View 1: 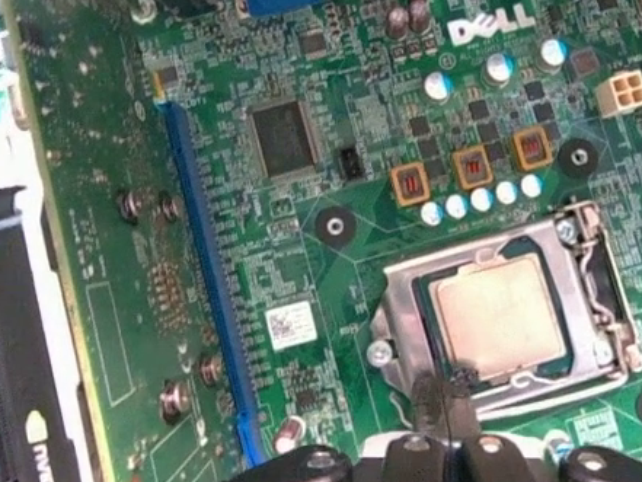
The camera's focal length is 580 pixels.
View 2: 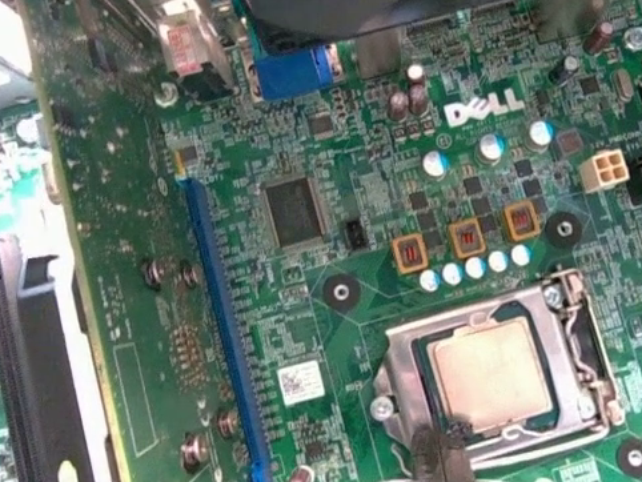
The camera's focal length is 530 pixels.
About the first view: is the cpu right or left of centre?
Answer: Right.
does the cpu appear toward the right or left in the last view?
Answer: Right.
